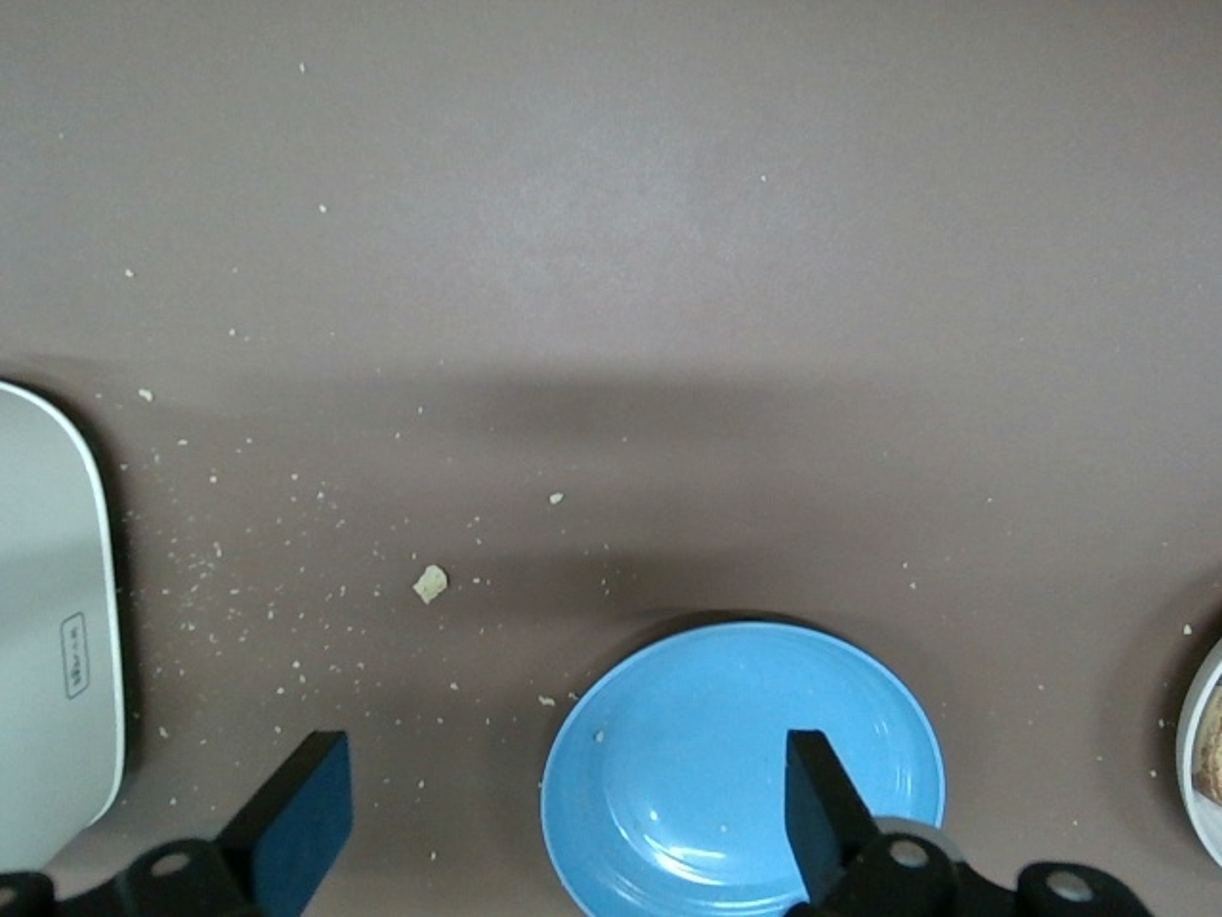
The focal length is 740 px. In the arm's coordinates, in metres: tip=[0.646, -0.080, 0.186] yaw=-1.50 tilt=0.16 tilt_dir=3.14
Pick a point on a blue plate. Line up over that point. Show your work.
Blue plate: at (663, 778)
Spot straight below the gripper: (600, 498)
Gap right in the picture ≈ 0.029 m
Gap up in the picture ≈ -0.147 m
Picture right, in the arm's axes = (cos(yaw), sin(yaw)) = (cos(-1.50), sin(-1.50)) = (0.071, -0.997)
Picture up, in the arm's axes = (-sin(yaw), cos(yaw)) = (0.997, 0.071)
Move = gap right × picture right + gap up × picture up = 0.029 × (0.071, -0.997) + (-0.147) × (0.997, 0.071) = (-0.144, -0.039) m
Goal = tip + move = (0.646, -0.080) + (-0.144, -0.039) = (0.502, -0.119) m
Distance to move = √((-0.144)² + (-0.039)²) = 0.149 m
Lined up to begin with (within 0.02 m)? 0.149 ≥ 0.02, so no
